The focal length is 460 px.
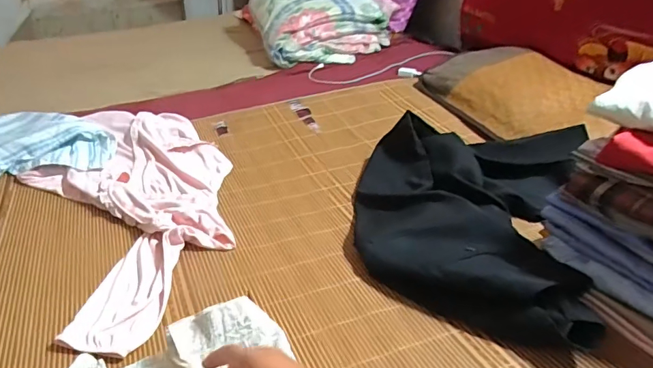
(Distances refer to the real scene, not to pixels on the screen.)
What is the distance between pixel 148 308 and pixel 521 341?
49.3 centimetres

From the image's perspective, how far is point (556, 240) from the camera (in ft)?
2.309

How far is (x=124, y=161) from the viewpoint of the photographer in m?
0.979

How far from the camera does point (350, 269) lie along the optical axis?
721 millimetres

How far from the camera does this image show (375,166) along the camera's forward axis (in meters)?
0.980

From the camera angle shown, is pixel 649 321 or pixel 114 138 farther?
pixel 114 138

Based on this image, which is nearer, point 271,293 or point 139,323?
point 139,323

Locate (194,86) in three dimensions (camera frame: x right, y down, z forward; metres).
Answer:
(-0.445, -0.324, 1.511)

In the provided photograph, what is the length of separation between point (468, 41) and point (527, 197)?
94.1cm

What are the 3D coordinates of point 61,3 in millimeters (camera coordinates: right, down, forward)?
(-1395, -948, 2305)

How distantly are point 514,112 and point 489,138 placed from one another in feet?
0.275

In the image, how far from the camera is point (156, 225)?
0.739 m

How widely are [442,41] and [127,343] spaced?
1655 millimetres

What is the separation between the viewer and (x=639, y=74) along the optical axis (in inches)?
26.30

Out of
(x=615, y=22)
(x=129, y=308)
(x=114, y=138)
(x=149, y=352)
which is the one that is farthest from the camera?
(x=615, y=22)

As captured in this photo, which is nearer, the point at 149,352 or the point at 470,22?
the point at 149,352

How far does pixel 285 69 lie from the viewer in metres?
1.509

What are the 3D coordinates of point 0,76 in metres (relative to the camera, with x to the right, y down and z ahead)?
(-1.017, -0.337, 1.324)

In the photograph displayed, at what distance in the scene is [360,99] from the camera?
4.207ft

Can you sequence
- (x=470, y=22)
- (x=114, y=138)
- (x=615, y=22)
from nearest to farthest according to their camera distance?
1. (x=114, y=138)
2. (x=615, y=22)
3. (x=470, y=22)

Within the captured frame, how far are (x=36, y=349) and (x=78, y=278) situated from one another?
0.142m

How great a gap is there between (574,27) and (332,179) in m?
0.765

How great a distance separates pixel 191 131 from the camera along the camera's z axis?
1.096 metres
